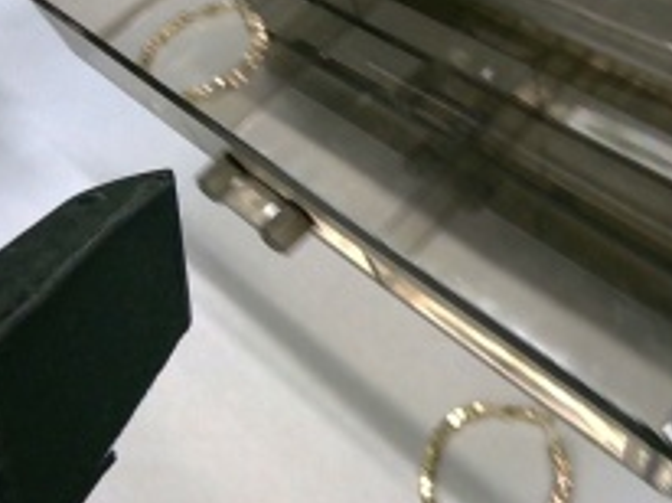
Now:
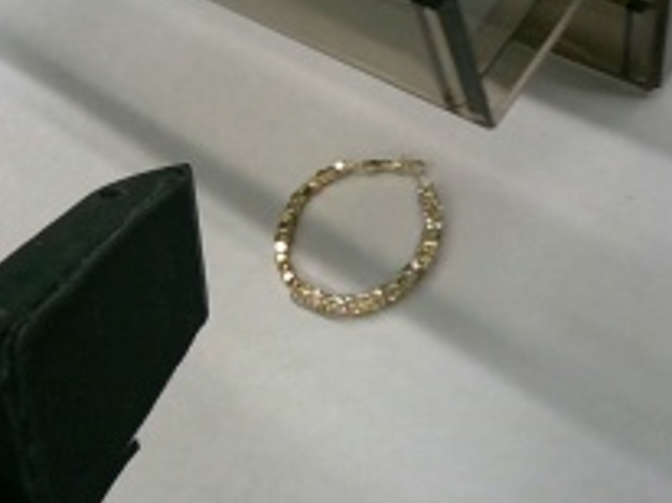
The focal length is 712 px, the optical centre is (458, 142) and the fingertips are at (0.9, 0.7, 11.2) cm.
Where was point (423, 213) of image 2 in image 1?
[553, 467]
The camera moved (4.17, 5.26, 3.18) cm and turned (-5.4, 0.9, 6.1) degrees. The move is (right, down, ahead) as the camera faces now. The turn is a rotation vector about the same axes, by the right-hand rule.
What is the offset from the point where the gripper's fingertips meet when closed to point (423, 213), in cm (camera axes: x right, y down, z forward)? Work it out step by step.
In image 1: (553, 467)
Lens distortion: small
With the camera's turn undone = (553, 467) rotated by (5.4, -0.9, -6.1) degrees = (568, 378)
Shift in y = 378 - 213 = 165 px
Pixels from centre = 378 - 142 = 236 px
Depth = (focal length * move down - pixels from centre * move ahead) / shift = (712 * 5.26 - 236 * 3.18) / 165 = (3745.12 - 750.48) / 165 = 2994.64 / 165 = 18.1 cm
Right of the camera = (x - centre x) * depth / focal length = (423 - 458) * 18.1 / 712 = -0.9 cm
Down from the camera = (y - centre y) * depth / focal length = (213 - 142) * 18.1 / 712 = 1.8 cm
From the fingertips = (right, down, depth) - fingertips = (-0.9, 1.8, 18.1) - (0.9, 0.7, 11.2) = (-1.8, 1.1, 6.9) cm
Between the fingers? no
